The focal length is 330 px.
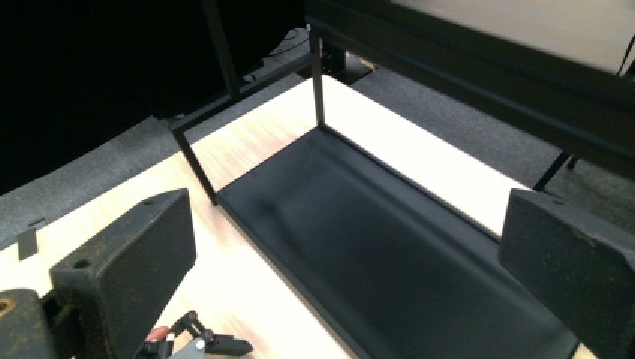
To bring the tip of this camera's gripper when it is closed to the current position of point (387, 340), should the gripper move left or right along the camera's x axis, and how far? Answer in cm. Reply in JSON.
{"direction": "right", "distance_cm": 5.4}

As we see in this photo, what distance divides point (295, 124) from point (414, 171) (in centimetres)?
19.2

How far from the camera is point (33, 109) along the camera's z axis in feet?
3.452

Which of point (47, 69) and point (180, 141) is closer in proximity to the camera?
point (180, 141)

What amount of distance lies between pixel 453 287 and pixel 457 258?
0.034 metres

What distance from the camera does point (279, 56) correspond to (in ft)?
5.814

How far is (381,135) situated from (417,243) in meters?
0.181

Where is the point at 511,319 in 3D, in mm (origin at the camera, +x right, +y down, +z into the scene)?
(179, 129, 297)

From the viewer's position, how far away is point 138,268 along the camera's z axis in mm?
68

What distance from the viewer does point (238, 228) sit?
15.25 inches

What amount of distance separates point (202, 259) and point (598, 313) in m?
0.354

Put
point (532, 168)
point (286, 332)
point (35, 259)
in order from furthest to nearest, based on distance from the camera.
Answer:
point (532, 168)
point (35, 259)
point (286, 332)

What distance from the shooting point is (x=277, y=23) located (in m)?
1.437

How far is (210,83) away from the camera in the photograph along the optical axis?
4.474ft

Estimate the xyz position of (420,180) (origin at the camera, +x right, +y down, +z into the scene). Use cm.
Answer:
(13.2, 0.1, 41.6)

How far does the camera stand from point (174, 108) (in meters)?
1.311

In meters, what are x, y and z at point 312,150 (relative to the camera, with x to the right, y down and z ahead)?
(-0.007, -0.040, 0.453)

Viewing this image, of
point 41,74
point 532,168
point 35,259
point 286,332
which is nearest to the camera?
point 286,332

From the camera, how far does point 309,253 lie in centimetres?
35.1

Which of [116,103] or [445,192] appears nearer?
[445,192]

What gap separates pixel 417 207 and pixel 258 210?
188 millimetres

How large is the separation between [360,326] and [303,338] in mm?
54

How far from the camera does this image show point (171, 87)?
1248 millimetres

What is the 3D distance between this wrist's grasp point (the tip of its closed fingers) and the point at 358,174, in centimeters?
31.0

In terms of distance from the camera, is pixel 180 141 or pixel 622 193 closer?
pixel 180 141

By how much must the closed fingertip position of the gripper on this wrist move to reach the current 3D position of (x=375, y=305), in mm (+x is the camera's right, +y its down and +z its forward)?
(47, 115, 200)

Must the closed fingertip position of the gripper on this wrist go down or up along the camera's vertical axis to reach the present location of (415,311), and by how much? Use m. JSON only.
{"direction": "down", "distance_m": 0.119}
